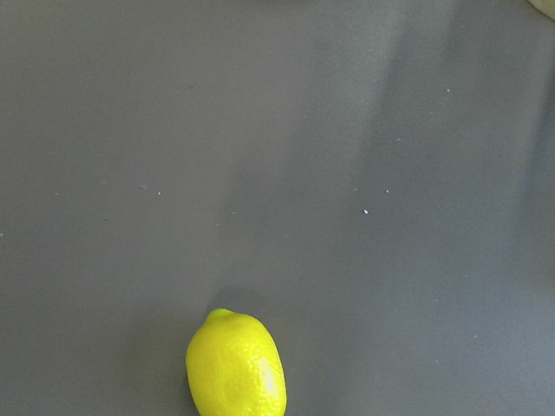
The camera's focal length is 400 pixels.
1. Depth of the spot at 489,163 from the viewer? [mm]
310
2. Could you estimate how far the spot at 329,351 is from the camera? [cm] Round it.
30
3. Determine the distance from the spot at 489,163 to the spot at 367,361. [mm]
178
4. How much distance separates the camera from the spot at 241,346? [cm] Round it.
25
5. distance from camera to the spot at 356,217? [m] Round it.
0.31
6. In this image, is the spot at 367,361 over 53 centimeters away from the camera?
Nope
